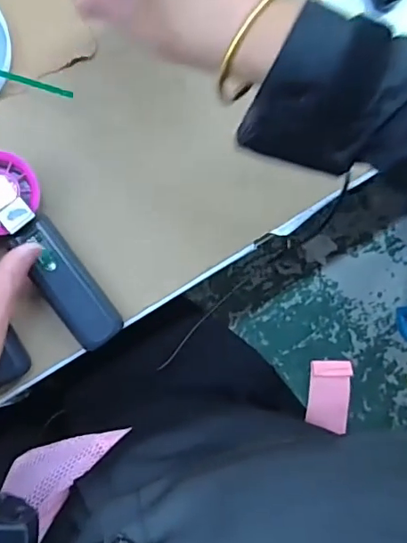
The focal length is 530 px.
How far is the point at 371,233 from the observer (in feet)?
4.107

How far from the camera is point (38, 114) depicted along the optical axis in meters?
0.415

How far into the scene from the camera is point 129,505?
249 mm

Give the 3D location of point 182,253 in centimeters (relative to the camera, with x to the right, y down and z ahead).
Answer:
(-2.2, -1.6, 47.9)

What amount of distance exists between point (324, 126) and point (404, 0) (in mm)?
264

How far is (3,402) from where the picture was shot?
0.392 meters

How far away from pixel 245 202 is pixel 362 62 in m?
0.217

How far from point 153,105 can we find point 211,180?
0.264 ft

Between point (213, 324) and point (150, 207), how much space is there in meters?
0.191

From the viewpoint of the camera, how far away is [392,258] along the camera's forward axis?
1.251 metres

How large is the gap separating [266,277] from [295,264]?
7.3cm

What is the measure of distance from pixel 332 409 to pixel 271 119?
23.7 cm

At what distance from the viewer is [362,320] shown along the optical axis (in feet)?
4.038

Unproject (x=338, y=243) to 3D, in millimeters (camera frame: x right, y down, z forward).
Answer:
(299, -62, 1248)

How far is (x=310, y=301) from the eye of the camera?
3.995ft

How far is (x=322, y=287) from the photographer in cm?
122.4

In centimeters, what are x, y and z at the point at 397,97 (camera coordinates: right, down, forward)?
(9.0, -8.2, 26.5)

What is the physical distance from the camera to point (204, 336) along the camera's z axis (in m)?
0.582
